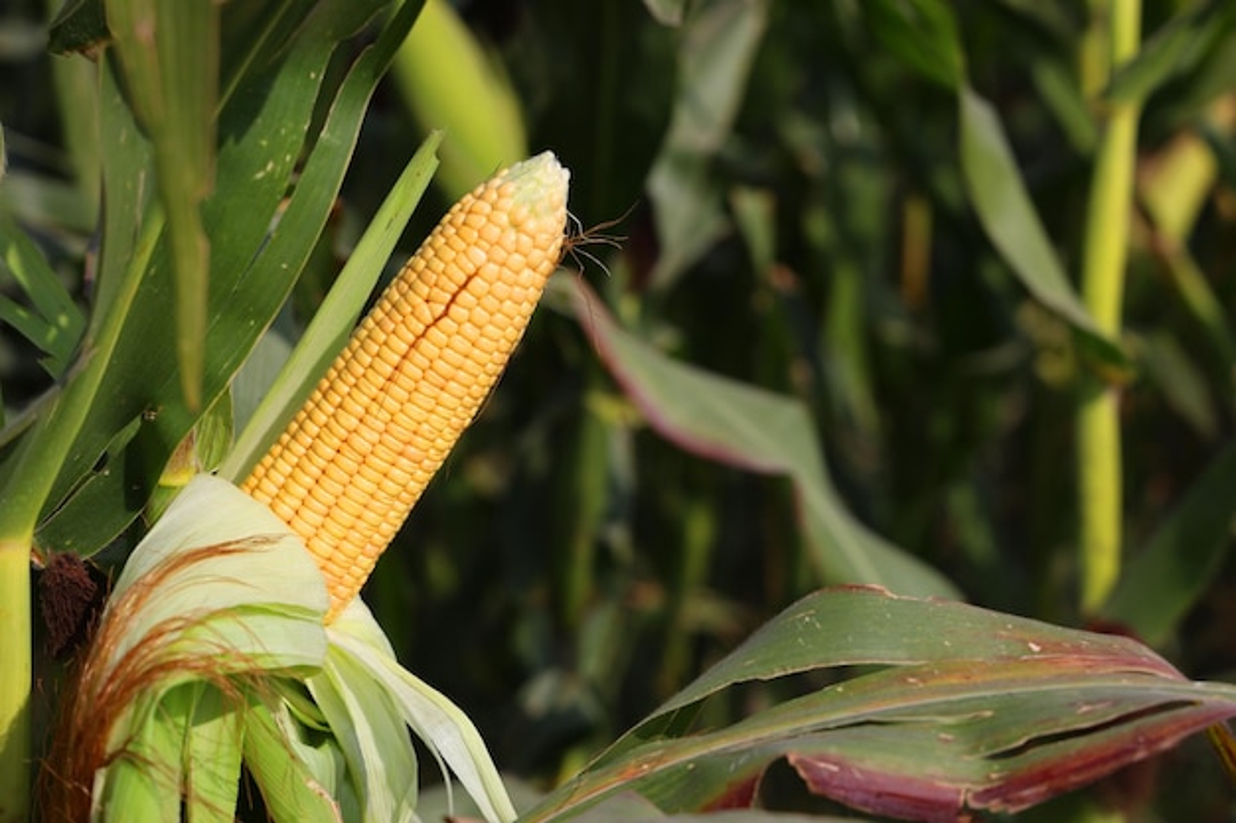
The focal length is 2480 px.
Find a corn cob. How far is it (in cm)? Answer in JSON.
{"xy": [415, 374], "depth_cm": 80.2}
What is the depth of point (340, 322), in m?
0.829
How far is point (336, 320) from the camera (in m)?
0.828
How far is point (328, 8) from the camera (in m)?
0.778
